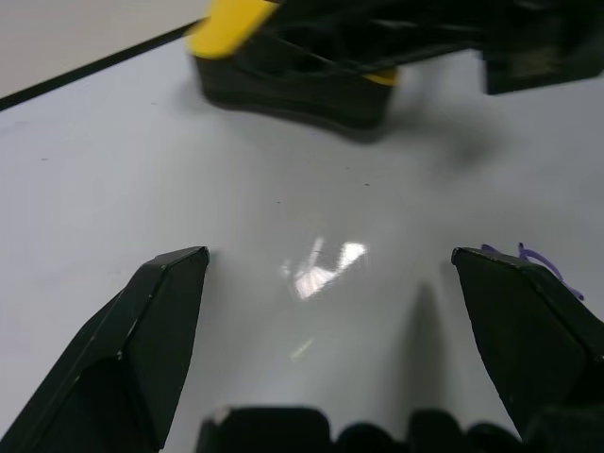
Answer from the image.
Question: how far is the spot at x=346, y=77 from the spot at x=403, y=25 in real life
Answer: Approximately 0.020 meters

Question: Camera distance of the spot at x=346, y=77?
Answer: Approximately 0.103 meters

Question: Please tell me whether the spot at x=308, y=380 or the spot at x=164, y=406 is farther from the camera.
Answer: The spot at x=308, y=380

